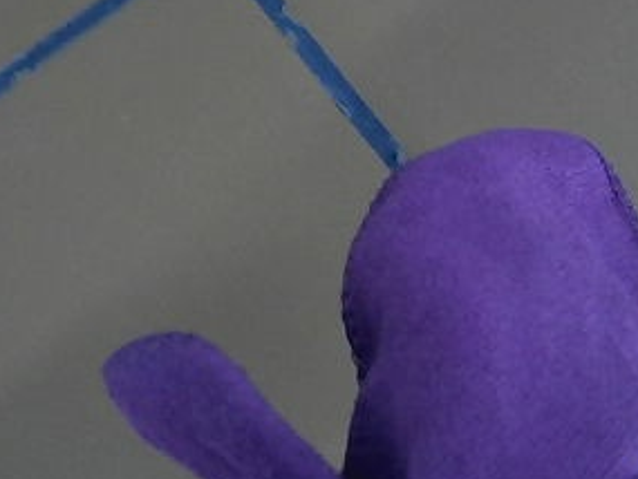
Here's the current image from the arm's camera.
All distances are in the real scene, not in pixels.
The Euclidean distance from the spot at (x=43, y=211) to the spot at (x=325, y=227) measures 12 cm.
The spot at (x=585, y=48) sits 42 cm from the camera.
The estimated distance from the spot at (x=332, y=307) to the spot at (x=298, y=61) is 10 cm.
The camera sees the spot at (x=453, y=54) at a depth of 43 cm.
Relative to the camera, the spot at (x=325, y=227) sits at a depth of 42 cm.
